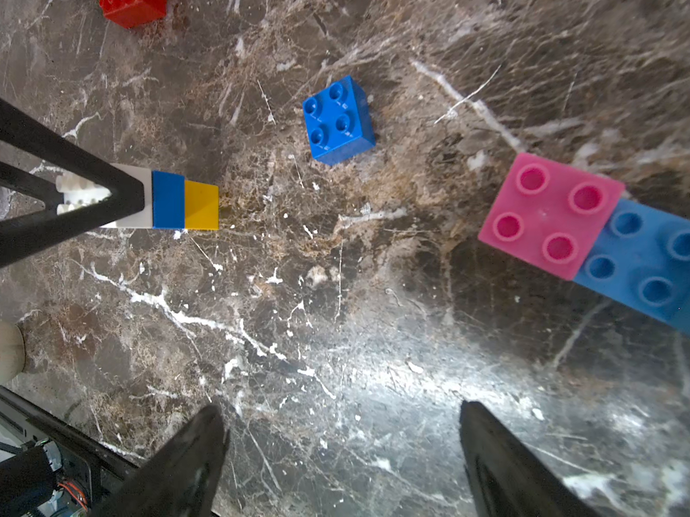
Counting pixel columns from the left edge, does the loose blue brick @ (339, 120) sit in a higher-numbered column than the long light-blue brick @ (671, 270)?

no

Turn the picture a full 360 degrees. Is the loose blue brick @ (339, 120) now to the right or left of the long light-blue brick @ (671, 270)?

left

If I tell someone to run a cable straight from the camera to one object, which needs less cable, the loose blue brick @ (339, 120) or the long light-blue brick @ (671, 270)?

the long light-blue brick

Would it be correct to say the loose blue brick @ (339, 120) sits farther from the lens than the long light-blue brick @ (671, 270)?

yes

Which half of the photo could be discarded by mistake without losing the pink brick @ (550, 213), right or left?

left

